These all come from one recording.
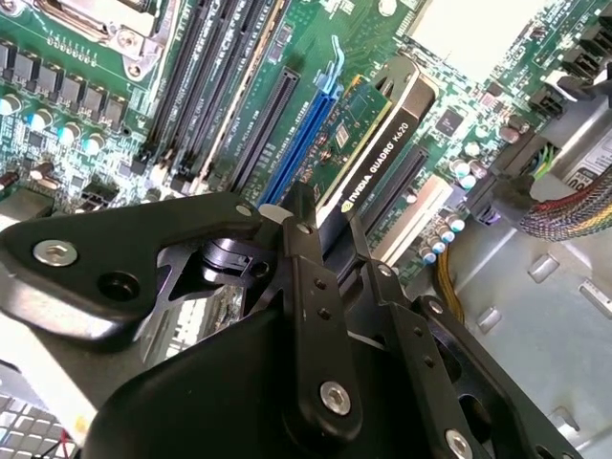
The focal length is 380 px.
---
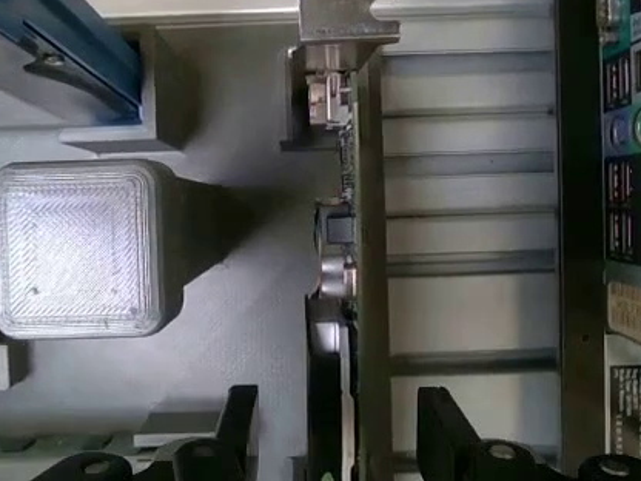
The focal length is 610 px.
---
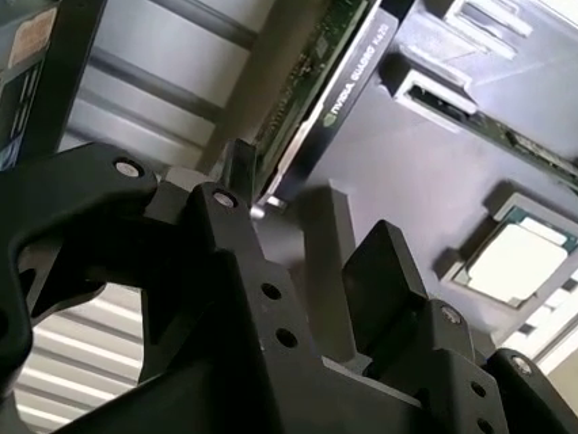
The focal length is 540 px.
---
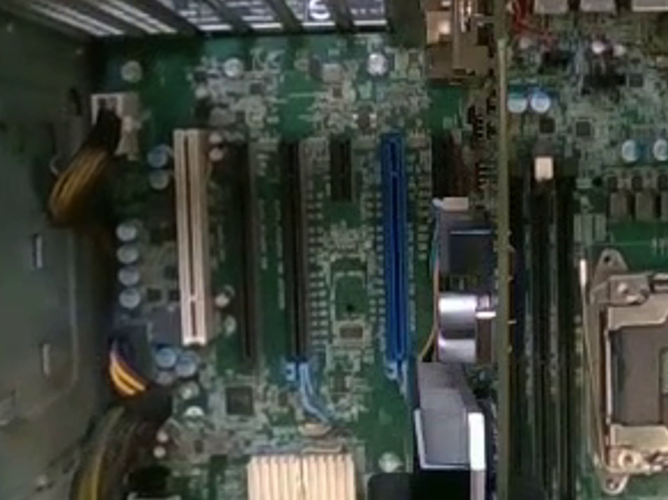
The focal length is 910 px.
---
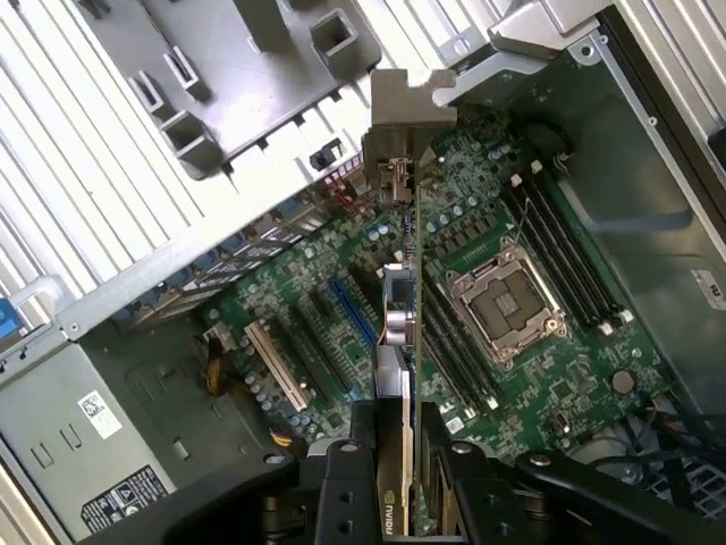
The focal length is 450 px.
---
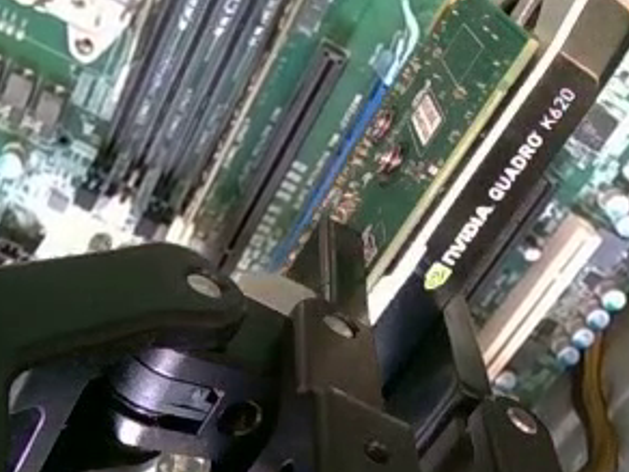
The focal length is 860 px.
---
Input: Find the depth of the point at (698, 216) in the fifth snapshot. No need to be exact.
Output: 24 cm.
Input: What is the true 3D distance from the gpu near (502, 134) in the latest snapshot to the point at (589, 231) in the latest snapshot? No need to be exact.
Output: It's about 17 cm.
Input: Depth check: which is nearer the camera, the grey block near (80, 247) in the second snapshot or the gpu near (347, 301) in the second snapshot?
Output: The grey block is closer.
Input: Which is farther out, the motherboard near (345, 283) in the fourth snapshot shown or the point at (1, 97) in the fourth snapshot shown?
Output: Looks like the motherboard near (345, 283) in the fourth snapshot shown.
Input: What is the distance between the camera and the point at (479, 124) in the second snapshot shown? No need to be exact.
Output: The point at (479, 124) in the second snapshot shown sits about 24 cm away.
